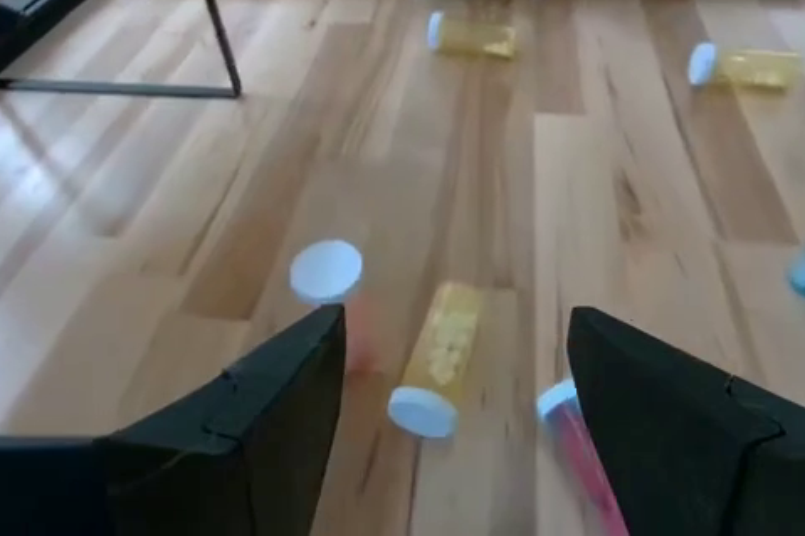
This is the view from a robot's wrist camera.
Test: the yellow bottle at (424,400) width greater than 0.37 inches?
Yes.
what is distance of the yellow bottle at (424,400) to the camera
The yellow bottle at (424,400) sits about 7.9 inches away.
